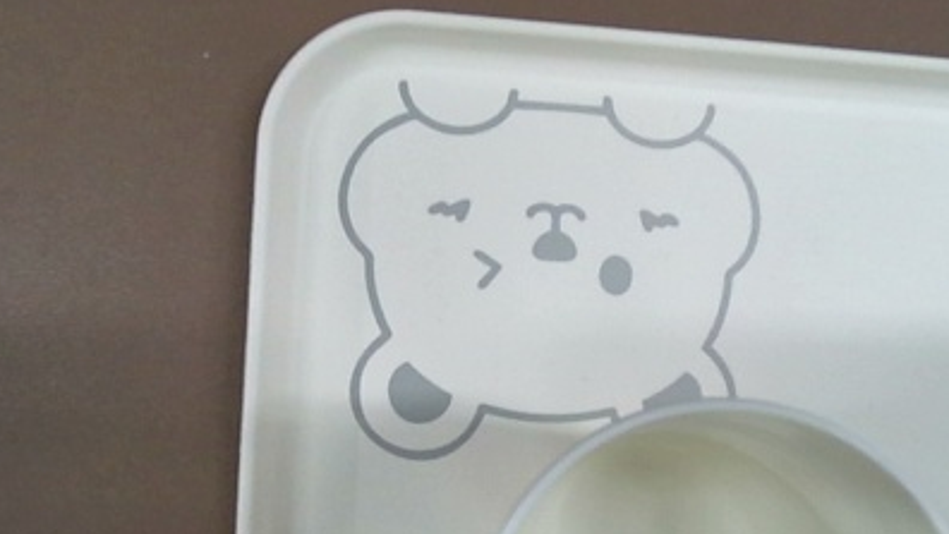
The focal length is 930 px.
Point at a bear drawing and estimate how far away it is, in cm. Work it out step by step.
Location: (549, 271)
Edges: (363, 267), (741, 267)
Size in pixels = 741 - 363 = 378 px
True size ≈ 9.3 cm
Depth = focal length × true size / size in pixels = 930 × 9.3 / 378 = 22.9 cm
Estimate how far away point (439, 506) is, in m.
0.22
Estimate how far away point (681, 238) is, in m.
0.23
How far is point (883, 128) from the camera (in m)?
0.24
